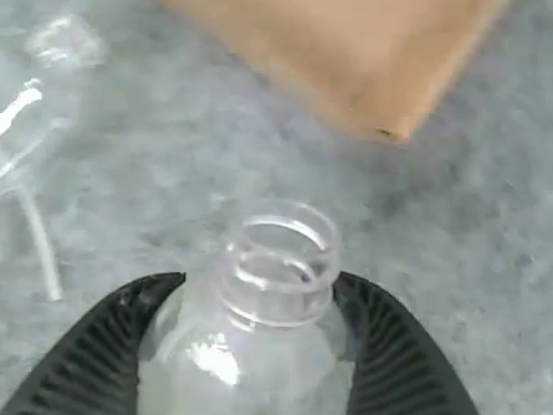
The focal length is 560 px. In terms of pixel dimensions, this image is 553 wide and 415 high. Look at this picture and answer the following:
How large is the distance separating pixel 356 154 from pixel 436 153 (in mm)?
33

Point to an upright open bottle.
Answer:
[274, 262]

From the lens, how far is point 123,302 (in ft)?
0.369

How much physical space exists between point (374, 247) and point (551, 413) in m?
0.108

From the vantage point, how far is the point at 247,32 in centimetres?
20.4

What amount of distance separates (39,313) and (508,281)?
185mm

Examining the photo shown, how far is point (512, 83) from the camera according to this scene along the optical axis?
0.737ft

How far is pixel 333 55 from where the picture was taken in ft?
0.691

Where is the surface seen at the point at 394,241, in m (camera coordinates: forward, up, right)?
(0.223, -0.014, 0.047)

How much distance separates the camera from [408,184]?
0.727ft

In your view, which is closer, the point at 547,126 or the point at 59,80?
the point at 59,80

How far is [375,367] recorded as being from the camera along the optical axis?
0.327 feet

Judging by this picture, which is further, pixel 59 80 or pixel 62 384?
pixel 59 80

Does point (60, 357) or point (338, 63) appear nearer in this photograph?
point (60, 357)

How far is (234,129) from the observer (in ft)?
0.688

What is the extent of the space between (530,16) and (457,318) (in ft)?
0.411

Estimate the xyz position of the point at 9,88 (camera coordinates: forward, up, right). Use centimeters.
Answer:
(19.6, 4.2, -9.3)

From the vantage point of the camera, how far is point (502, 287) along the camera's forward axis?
0.761 feet
